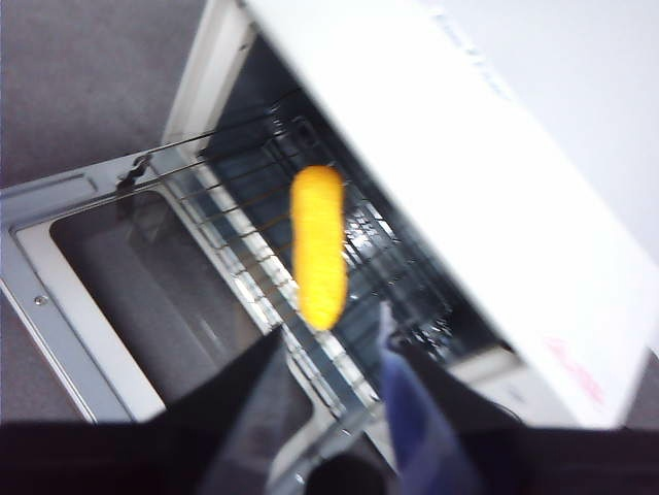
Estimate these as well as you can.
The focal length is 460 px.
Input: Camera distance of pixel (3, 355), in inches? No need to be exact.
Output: 12 in.
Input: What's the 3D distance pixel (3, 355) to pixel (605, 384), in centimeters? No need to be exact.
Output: 38 cm.
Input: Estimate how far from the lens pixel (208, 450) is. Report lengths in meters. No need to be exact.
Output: 0.06 m.
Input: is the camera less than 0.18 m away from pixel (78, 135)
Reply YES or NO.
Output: NO.
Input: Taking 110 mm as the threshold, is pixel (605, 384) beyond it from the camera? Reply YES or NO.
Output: YES.
